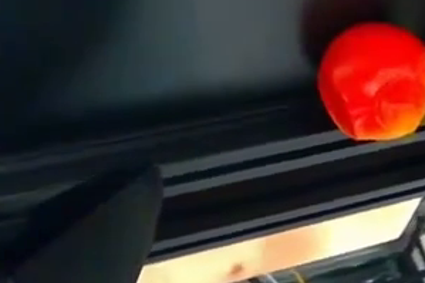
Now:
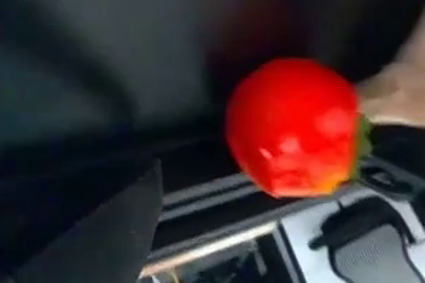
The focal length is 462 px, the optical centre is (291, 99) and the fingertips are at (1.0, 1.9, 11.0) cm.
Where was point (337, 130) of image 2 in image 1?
[407, 76]
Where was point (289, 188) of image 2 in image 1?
[366, 130]
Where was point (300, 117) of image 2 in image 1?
[373, 64]
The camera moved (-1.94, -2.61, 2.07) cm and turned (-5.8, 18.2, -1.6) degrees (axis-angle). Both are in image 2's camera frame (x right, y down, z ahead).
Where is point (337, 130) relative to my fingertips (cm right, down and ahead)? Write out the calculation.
In image 1: (407, 76)
Lens distortion: small
Corrected for the turn = (407, 76) rotated by (5.8, -18.2, 1.6) degrees = (259, 31)
Shift in y = 31 − 130 = -99 px
Pixels from centre = 31 − 99 = -68 px
Depth = (focal length × move down − pixels from centre × move ahead) ÷ shift = (462 × (-2.61) − (-68) × 2.07) ÷ (-99) = (-1205.82 − (-140.76)) ÷ (-99) = -1065.06 ÷ (-99) = 10.8 cm
Right of the camera = (x − centre x) × depth ÷ focal length = (337 − 291) × 10.8 ÷ 462 = 1.1 cm
Down from the camera = (y − centre y) × depth ÷ focal length = (130 − 99) × 10.8 ÷ 462 = 0.7 cm
From the fingertips = (right, down, depth) − fingertips = (1.1, 0.7, 10.8) − (1.0, 1.9, 11.0) = (0.1, -1.2, -0.2) cm
Between the fingers? maybe
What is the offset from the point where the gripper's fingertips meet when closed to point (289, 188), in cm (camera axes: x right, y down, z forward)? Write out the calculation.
In image 1: (366, 130)
Lens distortion: small
Corrected for the turn = (366, 130) rotated by (5.8, -18.2, 1.6) degrees = (218, 83)
Shift in y = 83 − 188 = -105 px
Pixels from centre = 83 − 99 = -16 px
Depth = (focal length × move down − pixels from centre × move ahead) ÷ shift = (462 × (-2.61) − (-16) × 2.07) ÷ (-105) = (-1205.82 − (-33.12)) ÷ (-105) = -1172.7 ÷ (-105) = 11.2 cm
Right of the camera = (x − centre x) × depth ÷ focal length = (289 − 291) × 11.2 ÷ 462 = 0.0 cm
Down from the camera = (y − centre y) × depth ÷ focal length = (188 − 99) × 11.2 ÷ 462 = 2.2 cm
From the fingertips = (right, down, depth) − fingertips = (0.0, 2.2, 11.2) − (1.0, 1.9, 11.0) = (-1.0, 0.3, 0.2) cm
Between the fingers? yes
